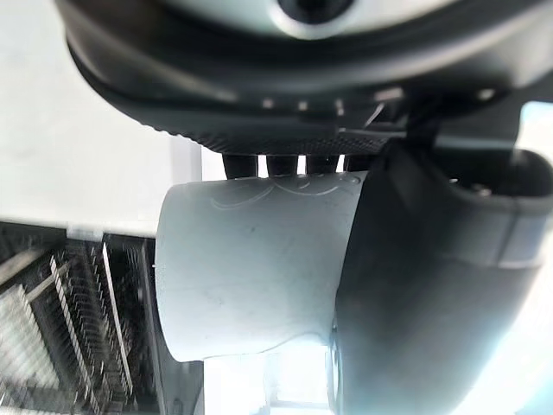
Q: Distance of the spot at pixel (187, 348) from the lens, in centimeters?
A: I'd say 8cm.
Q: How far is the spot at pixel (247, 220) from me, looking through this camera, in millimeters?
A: It's about 84mm away.
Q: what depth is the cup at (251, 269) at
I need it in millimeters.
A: Roughly 80mm.
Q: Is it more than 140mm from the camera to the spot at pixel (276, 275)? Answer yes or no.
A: no
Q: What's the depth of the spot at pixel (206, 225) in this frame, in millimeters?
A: About 84mm from the camera.
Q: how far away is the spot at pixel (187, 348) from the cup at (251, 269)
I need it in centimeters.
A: The distance is about 3cm.
